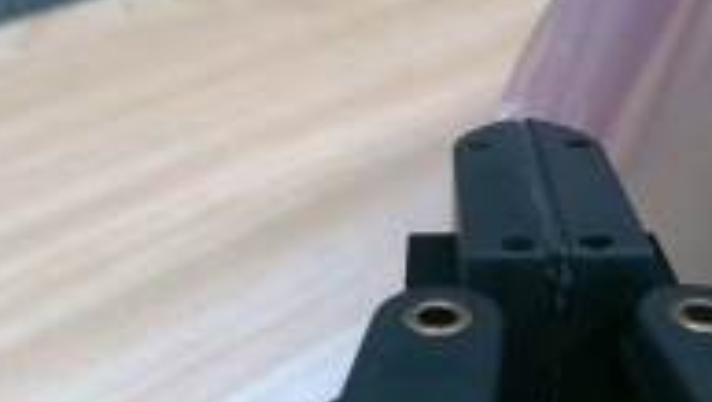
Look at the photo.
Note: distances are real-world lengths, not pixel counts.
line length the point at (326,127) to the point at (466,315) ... 0.213 meters
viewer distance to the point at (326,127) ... 0.285 meters
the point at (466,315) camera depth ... 0.076 meters
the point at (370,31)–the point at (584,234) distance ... 0.250 meters
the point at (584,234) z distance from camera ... 0.086 meters
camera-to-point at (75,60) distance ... 0.308 meters
